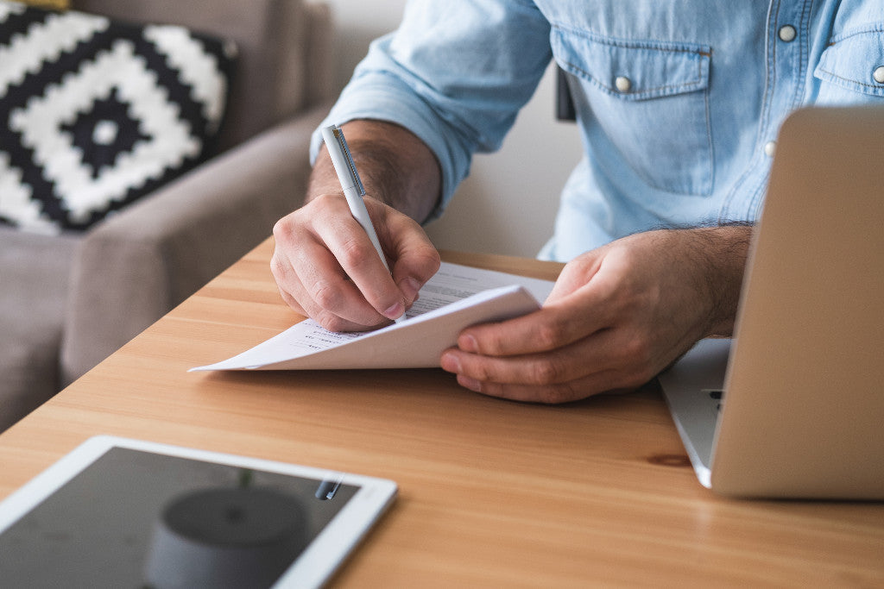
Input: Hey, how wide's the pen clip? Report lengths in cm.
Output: 0.4 cm or so.
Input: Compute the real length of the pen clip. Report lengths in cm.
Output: 4.9 cm, roughly.
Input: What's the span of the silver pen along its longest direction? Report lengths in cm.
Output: 13.4 cm.
